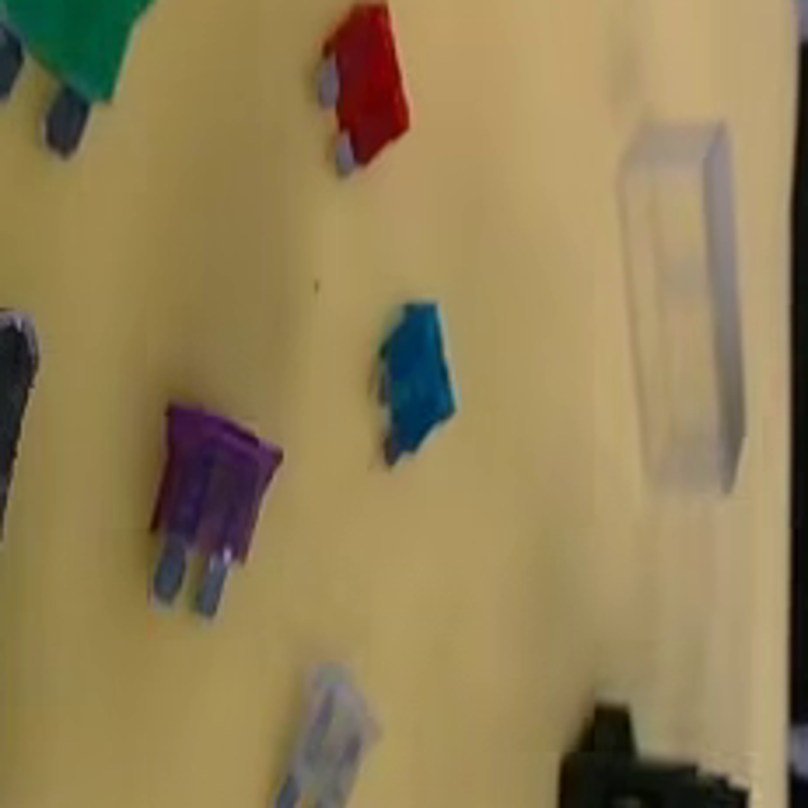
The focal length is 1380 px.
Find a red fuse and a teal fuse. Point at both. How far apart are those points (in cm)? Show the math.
Red fuse: at (362, 78), depth ≈ 17.9 cm
Teal fuse: at (414, 372), depth ≈ 19.8 cm
Gap in the image plane ≈ 4.1 cm
Depth gap = 19.8 - 17.9 = 1.9 cm
Total distance = √(gap in the image plane² + depth gap²) = √(4.1² + 1.9²) = 4.5 cm
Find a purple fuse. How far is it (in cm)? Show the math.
Location: (215, 484)
Opposite edges: (169, 601), (229, 419)
Span in the image = √((229 - 169)² + (601 - 419)²) = 192 px
Physical span ≈ 1.9 cm
Depth = focal length · physical span / span in the image = 1380 · 1.9 / 192 = 13.7 cm
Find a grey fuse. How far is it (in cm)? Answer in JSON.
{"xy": [327, 746], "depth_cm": 17.4}
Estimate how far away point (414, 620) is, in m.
0.204
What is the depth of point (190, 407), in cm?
14.0
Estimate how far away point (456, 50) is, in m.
0.225
